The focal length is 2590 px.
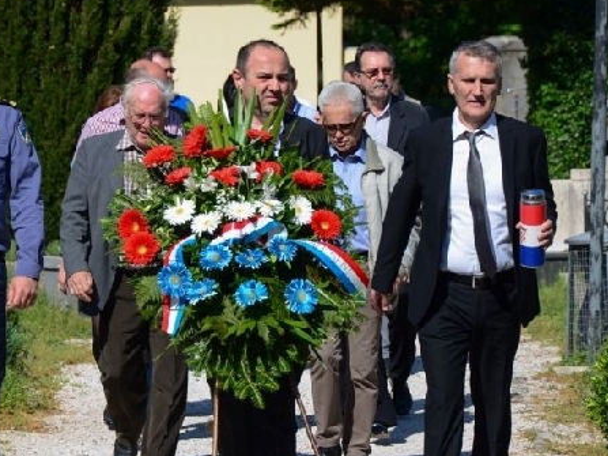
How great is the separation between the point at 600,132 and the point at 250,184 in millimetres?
8500

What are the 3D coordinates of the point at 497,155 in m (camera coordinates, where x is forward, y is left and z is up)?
(11.01, -0.82, 0.31)

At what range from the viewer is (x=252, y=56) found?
40.1 ft

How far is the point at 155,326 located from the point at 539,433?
14.8 ft

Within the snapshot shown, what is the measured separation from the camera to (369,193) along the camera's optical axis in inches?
538

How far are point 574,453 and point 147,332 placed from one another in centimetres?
248

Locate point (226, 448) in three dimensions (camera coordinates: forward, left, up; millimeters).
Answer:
(10939, 328, -933)

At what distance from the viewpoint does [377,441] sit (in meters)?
15.0

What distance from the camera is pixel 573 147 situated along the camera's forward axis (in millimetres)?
33725

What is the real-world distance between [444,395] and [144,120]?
2707 millimetres

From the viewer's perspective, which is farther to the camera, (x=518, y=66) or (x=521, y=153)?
(x=518, y=66)

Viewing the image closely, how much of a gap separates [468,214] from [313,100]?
144 feet

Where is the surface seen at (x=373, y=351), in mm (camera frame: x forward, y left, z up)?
(13692, -367, -655)

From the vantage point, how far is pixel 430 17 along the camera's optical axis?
5243 cm

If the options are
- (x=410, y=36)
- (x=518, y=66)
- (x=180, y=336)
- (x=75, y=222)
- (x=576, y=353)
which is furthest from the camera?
(x=410, y=36)

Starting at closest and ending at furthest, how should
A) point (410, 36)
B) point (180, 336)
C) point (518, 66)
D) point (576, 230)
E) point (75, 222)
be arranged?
point (180, 336) < point (75, 222) < point (576, 230) < point (518, 66) < point (410, 36)

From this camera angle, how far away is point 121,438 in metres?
14.0

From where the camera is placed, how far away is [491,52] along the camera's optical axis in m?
11.0

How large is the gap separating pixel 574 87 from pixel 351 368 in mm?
20334

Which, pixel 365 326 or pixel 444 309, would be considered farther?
pixel 365 326

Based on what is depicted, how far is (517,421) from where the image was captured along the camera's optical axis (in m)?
15.8

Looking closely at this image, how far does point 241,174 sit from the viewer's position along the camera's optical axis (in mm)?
10488

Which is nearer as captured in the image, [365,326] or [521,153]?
[521,153]
